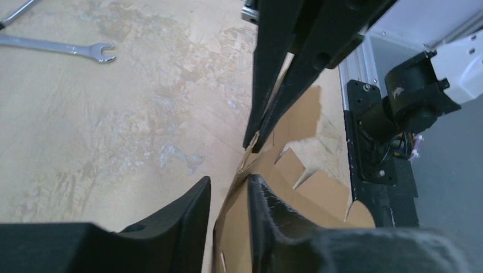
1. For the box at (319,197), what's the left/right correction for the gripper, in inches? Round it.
5 inches right
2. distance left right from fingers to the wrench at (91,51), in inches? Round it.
8 inches left
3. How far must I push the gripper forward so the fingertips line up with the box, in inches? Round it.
4 inches
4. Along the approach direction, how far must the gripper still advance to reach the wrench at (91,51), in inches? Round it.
10 inches
